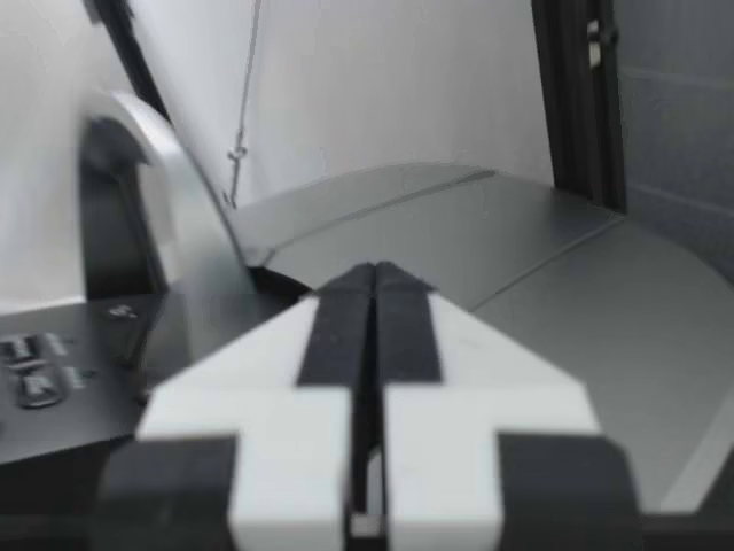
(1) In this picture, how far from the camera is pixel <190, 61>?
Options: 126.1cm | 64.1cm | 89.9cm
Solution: 64.1cm
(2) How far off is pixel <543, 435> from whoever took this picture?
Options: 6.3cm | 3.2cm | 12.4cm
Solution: 6.3cm
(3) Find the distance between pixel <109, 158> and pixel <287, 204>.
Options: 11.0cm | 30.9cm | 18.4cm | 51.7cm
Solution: 11.0cm
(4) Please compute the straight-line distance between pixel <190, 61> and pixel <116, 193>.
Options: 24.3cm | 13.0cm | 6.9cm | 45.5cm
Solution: 45.5cm
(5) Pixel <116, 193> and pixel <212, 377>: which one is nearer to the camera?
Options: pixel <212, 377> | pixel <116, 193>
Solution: pixel <212, 377>
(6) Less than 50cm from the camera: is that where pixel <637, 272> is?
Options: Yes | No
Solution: Yes
